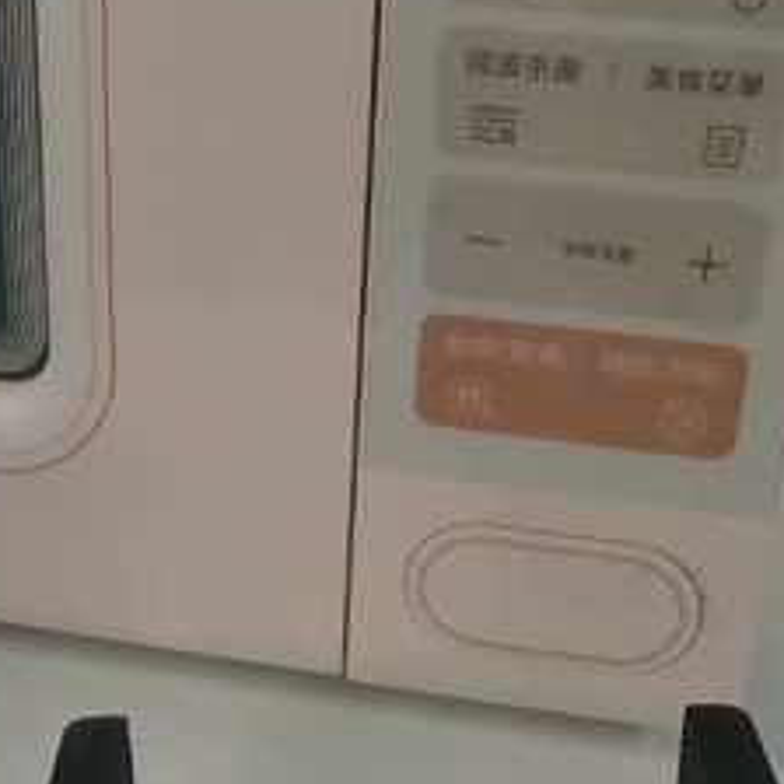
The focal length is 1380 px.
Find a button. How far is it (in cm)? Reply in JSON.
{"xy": [526, 593], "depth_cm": 26.8}
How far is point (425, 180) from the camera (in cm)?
24.0
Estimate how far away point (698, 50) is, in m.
0.223
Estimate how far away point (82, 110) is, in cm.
25.1
